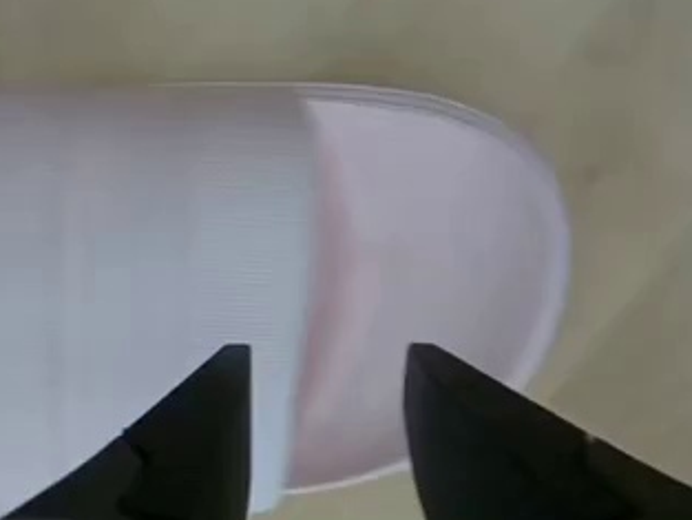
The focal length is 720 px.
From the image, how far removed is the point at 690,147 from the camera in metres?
0.19

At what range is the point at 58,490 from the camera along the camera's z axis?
6.1cm

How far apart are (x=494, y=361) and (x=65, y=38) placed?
0.13 m

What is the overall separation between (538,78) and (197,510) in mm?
145

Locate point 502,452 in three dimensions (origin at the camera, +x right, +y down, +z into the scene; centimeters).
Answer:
(1.5, 1.9, 7.5)

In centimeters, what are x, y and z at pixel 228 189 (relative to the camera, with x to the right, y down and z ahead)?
(-2.3, -1.3, 13.4)

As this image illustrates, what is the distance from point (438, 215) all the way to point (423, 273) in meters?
0.01

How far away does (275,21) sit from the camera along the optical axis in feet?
0.58

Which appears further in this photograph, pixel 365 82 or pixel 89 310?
pixel 365 82

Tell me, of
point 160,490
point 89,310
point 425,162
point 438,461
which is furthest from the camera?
point 425,162

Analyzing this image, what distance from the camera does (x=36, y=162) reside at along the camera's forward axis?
0.427ft

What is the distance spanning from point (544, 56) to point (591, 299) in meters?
0.06

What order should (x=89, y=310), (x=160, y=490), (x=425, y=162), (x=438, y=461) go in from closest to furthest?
(x=160, y=490), (x=438, y=461), (x=89, y=310), (x=425, y=162)

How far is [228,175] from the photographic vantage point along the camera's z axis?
134 mm

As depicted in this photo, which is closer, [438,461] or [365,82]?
[438,461]

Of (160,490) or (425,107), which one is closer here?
(160,490)

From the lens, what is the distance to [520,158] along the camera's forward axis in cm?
17.1

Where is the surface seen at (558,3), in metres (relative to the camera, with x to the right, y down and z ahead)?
(0.049, -0.061, 0.177)

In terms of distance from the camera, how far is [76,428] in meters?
0.14

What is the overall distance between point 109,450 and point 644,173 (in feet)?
0.52

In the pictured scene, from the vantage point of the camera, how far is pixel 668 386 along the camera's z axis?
7.89 inches

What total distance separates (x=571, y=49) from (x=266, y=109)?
0.08 m

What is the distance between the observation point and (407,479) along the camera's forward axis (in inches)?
8.09
